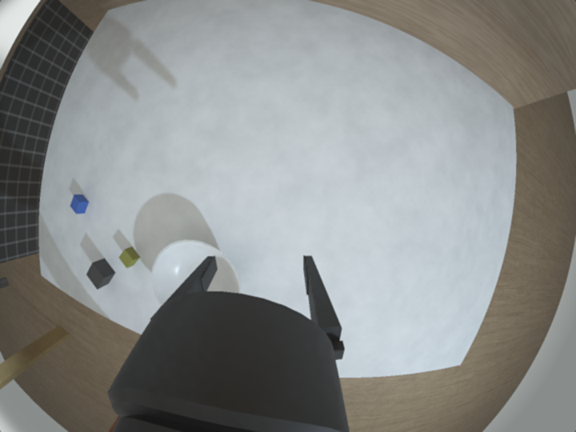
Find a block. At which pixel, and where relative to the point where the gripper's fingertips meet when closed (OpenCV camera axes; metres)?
(100, 273), offset (-0.299, 0.063, 0.115)

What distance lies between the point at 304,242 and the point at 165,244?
8.64 inches

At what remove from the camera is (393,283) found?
1.114 ft

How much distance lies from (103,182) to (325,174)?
0.39 metres

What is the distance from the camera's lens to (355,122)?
31.8 centimetres

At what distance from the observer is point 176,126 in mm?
304

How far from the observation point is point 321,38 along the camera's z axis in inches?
11.98

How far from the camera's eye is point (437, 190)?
33.3cm

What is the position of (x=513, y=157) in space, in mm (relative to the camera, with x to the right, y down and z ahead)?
(563, -147, 340)

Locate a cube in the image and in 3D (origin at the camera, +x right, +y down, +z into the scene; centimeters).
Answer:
[129, 257], at (-25.4, 6.6, 29.1)

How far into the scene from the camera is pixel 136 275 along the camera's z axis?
0.32 m

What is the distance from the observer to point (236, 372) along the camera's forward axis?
40 mm

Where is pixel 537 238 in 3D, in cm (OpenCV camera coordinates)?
(231.1, 21.1, 112.4)

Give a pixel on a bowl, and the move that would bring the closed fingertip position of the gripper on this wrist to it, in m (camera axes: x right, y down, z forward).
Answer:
(185, 262), offset (-0.137, 0.037, 0.151)

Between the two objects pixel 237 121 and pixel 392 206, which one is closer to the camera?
pixel 237 121

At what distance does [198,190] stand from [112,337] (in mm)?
1486

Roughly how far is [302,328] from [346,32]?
0.46 metres

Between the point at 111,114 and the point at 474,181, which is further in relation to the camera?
the point at 474,181

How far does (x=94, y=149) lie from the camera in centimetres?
29.6
